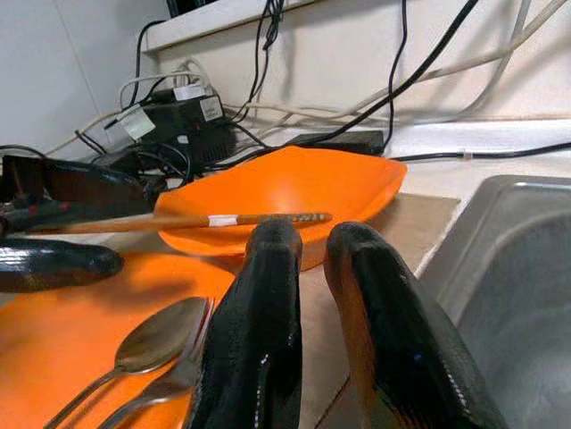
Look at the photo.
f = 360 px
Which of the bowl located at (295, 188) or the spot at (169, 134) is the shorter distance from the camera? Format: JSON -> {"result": "bowl located at (295, 188)"}
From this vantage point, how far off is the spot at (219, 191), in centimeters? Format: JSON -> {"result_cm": 33.8}
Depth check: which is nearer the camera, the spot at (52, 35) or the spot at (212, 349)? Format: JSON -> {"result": "spot at (212, 349)"}
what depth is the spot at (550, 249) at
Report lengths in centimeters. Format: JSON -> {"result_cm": 27.1}
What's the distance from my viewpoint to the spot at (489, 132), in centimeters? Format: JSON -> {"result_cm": 38.9}
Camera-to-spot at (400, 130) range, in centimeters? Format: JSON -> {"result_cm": 44.8}
